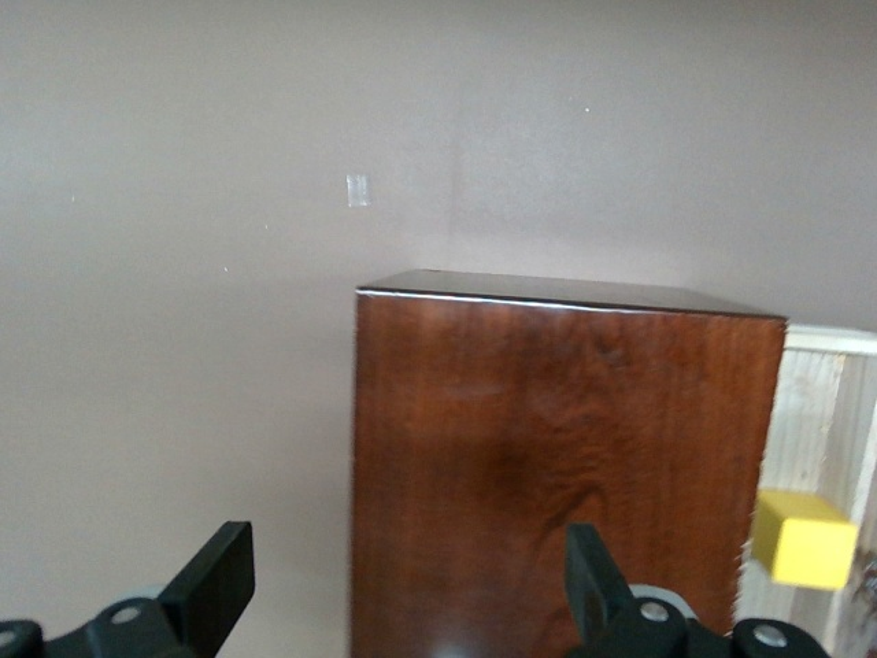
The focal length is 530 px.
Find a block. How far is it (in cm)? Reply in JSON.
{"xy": [802, 539], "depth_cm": 36.6}
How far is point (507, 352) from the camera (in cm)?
32.4
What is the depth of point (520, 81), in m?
0.488
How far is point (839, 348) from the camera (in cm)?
34.6
